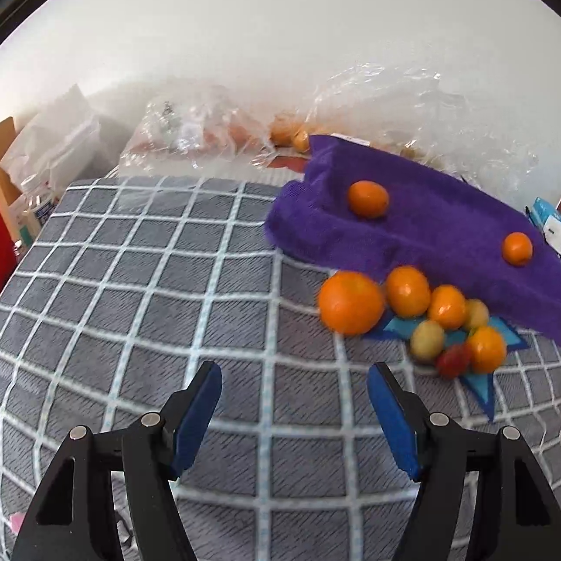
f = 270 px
Q: Which side of the frame, right or left, is free of the grey checked cloth @ (116, 306)?
A: right
Q: To get the grey checked cloth @ (116, 306) out of the picture by the shortest sideways route, do I slide it right or left?
A: left
